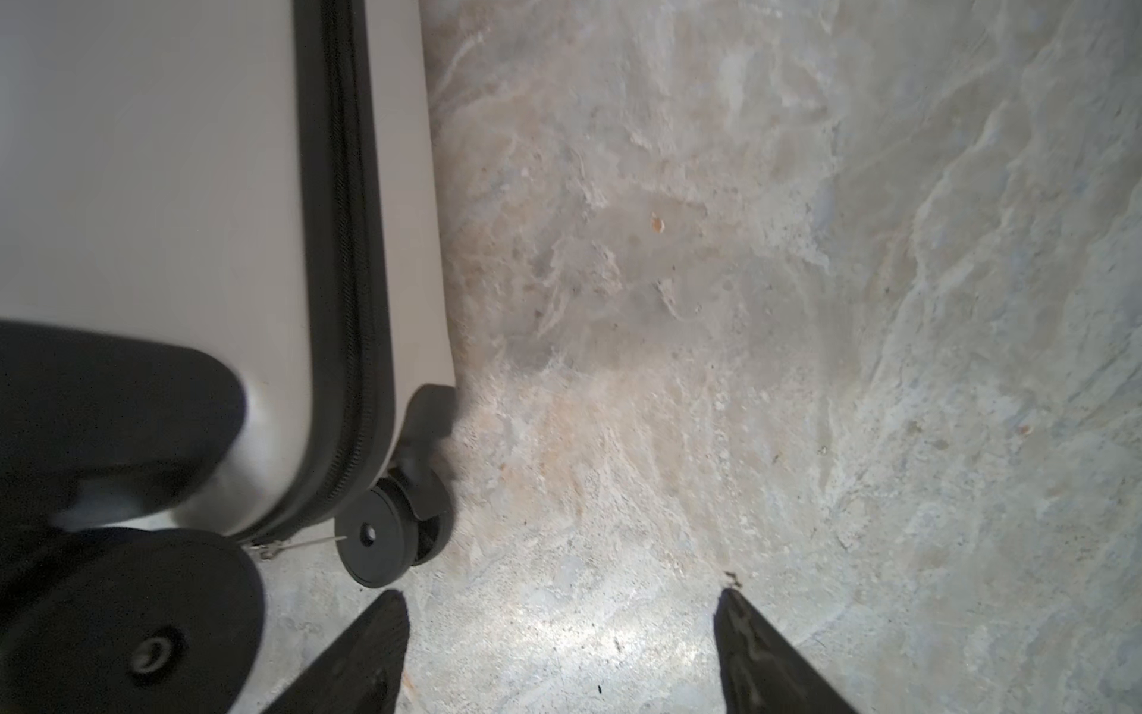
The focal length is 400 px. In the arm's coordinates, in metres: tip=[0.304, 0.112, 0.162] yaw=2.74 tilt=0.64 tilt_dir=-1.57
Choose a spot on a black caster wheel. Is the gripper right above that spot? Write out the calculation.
Black caster wheel: at (378, 524)
Going straight down, the gripper lands at: (616, 505)
Error right in the image ≈ -0.127 m
Error up in the image ≈ -0.007 m
Image right, in the arm's axes = (cos(yaw), sin(yaw)) = (cos(2.74), sin(2.74)) = (-0.920, 0.391)
Image up, in the arm's axes = (-sin(yaw), cos(yaw)) = (-0.391, -0.920)
Move = error right × image right + error up × image up = -0.127 × (-0.920, 0.391) + (-0.007) × (-0.391, -0.920) = (0.120, -0.043) m
Goal = tip + move = (0.304, 0.112) + (0.120, -0.043) = (0.424, 0.069) m
Length of the move = √(0.120² + (-0.043)²) = 0.127 m
Lined up (within 0.02 m)? 0.127 ≥ 0.02, so no
